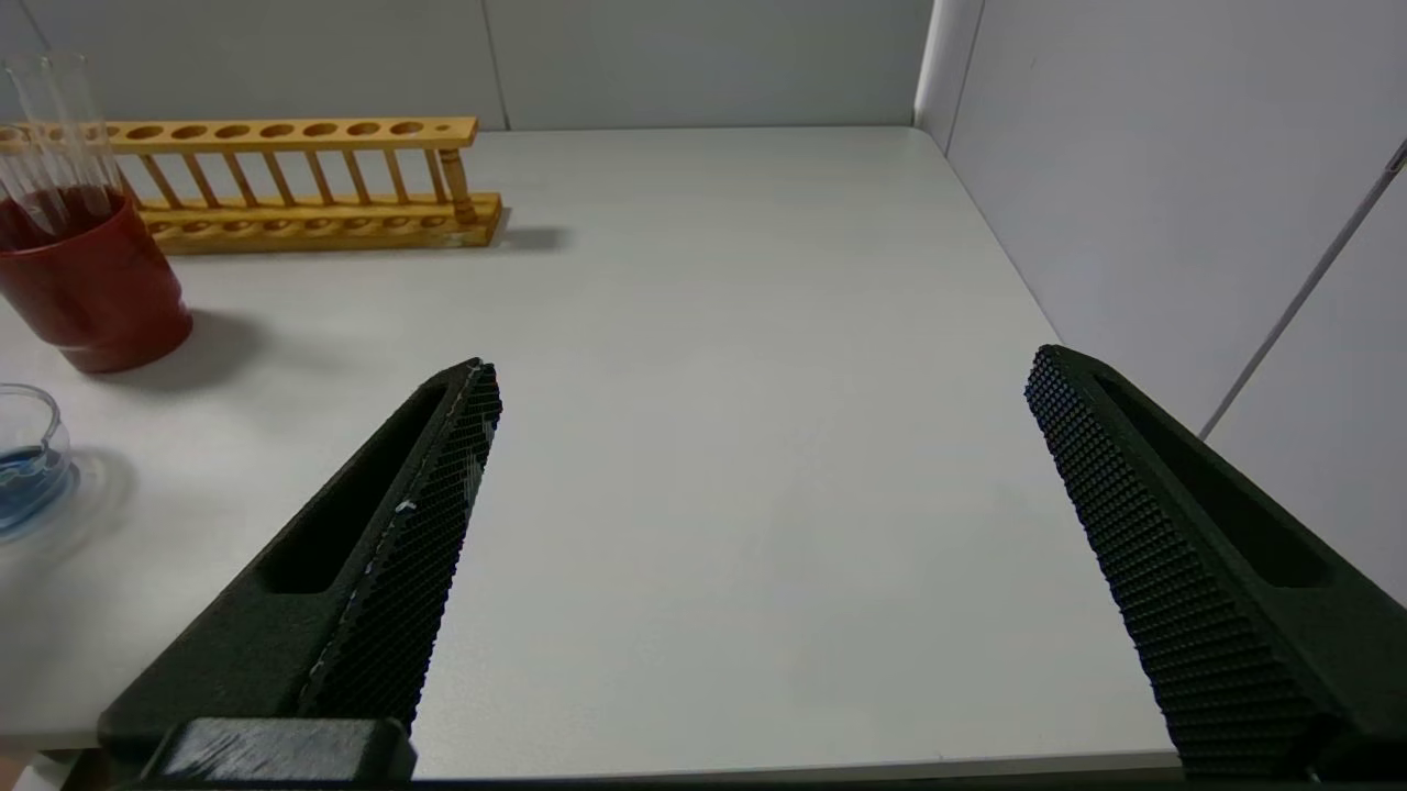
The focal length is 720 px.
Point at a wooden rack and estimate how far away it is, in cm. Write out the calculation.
Location: (446, 218)
Opposite edges: (303, 120), (305, 250)
Size in the image = √((305 - 303)² + (250 - 120)²) = 130 px
True size ≈ 9.9 cm
Depth = focal length · true size / size in the image = 720 · 9.9 / 130 = 54.8 cm
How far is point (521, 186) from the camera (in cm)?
67.5
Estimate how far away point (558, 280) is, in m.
0.549
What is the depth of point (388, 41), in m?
0.695
